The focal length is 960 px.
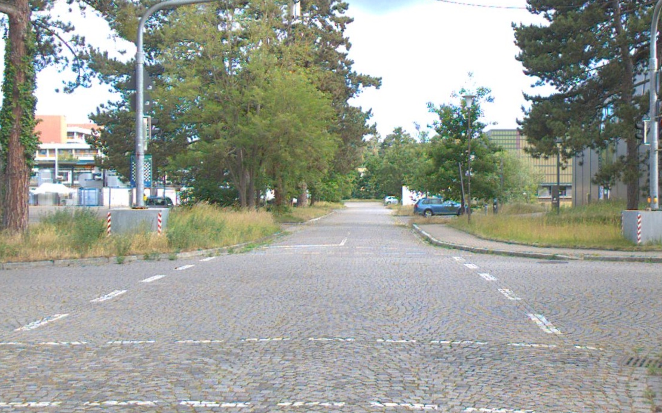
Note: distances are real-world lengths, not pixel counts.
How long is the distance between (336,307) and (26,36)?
638 inches

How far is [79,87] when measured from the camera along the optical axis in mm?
33179

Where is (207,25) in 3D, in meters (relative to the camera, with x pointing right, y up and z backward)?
(-7.16, 10.00, -56.12)

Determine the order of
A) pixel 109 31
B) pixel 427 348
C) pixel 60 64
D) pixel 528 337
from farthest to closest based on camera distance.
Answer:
pixel 60 64 → pixel 109 31 → pixel 528 337 → pixel 427 348

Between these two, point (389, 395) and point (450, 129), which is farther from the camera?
point (450, 129)

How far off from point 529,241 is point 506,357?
20.5 metres

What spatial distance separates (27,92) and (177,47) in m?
29.4

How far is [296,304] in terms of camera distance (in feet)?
43.6

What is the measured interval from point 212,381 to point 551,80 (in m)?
39.3

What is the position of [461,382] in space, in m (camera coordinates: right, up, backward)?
(1.08, -1.39, -7.98)

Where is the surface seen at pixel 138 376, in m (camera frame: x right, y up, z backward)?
(-1.63, -1.38, -8.36)

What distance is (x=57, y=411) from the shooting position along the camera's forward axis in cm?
709

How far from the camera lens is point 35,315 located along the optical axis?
12823 mm

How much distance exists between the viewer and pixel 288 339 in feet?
33.2

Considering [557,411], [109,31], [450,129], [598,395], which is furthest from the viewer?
[450,129]

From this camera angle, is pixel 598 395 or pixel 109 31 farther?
pixel 109 31

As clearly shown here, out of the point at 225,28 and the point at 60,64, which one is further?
the point at 225,28

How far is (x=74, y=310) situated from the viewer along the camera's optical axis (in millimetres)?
13451

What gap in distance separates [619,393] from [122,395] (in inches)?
155

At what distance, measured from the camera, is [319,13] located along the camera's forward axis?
7090 cm

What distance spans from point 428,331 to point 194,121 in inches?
1867

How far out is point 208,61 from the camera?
57738 millimetres

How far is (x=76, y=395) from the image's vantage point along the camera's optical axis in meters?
7.58
